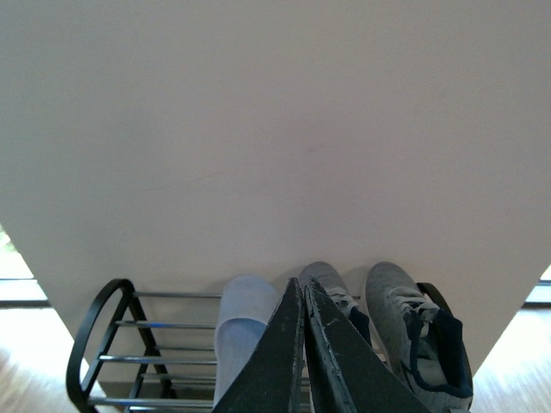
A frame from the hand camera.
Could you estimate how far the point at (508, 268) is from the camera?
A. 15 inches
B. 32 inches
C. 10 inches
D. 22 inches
D. 22 inches
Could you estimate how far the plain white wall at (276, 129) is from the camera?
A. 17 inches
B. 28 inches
A. 17 inches
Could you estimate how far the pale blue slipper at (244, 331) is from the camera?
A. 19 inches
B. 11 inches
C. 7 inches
A. 19 inches
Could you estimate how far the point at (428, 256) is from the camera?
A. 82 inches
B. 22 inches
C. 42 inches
B. 22 inches
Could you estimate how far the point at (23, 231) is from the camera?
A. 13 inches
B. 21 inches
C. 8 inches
B. 21 inches
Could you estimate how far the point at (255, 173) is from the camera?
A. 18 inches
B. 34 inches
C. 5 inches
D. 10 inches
A. 18 inches
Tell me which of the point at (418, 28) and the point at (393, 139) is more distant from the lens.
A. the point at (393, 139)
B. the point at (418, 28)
A. the point at (393, 139)
